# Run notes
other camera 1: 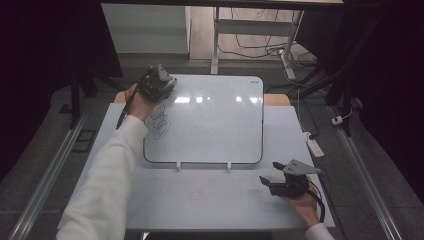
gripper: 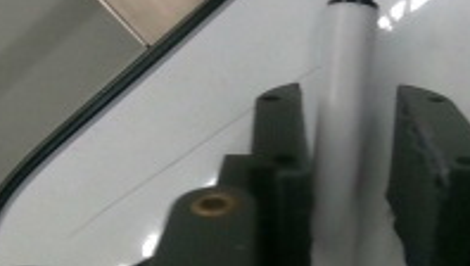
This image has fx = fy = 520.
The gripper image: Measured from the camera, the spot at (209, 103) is 114 millimeters away.
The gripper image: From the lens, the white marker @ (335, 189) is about 95 millimeters away.
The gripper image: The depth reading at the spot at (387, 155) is 101 millimeters.
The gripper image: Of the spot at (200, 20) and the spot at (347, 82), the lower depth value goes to the spot at (347, 82).
